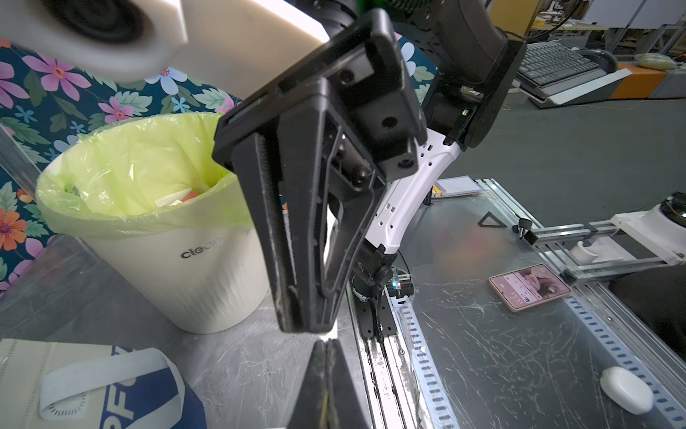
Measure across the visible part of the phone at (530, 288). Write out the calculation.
Physical span ≈ 8.7 cm
Edge pixels: (524, 268), (536, 305)
Span in pixels = sqrt((536 - 524)^2 + (305 - 268)^2) = 39 px
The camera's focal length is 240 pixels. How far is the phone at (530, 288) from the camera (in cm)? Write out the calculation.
Distance from the camera = focal length * physical span / span in pixels = 240 * 8.7 / 39 = 53.5 cm
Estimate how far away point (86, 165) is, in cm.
34.6
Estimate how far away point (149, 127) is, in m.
0.409
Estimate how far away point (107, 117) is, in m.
0.533
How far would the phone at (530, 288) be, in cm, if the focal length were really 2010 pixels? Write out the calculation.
Distance from the camera = focal length * physical span / span in pixels = 2010 * 8.7 / 39 = 448.4 cm
